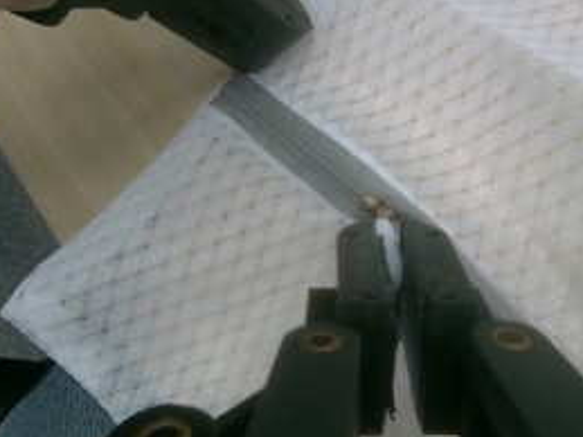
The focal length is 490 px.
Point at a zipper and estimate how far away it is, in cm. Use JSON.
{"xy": [296, 145], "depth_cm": 14.4}
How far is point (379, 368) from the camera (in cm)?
7.5
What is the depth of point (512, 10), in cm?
13.9
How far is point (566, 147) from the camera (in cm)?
12.8
